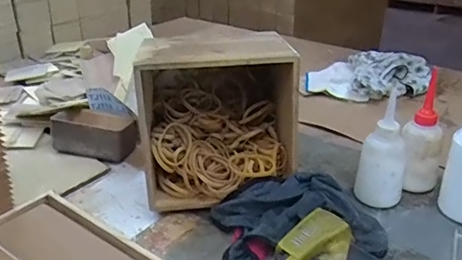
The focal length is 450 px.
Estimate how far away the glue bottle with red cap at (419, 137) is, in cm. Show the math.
Opposite edges: (433, 68), (434, 186)
True size ≈ 16.4 cm
Apparent size = √((434 - 433)² + (186 - 68)²) = 118 px
Depth = focal length · true size / apparent size = 450 · 16.4 / 118 = 62.5 cm
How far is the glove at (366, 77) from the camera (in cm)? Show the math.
Opposite edges: (301, 83), (431, 69)
True size ≈ 28.8 cm
Apparent size = √((431 - 301)² + (83 - 69)²) = 131 px
Depth = focal length · true size / apparent size = 450 · 28.8 / 131 = 98.9 cm
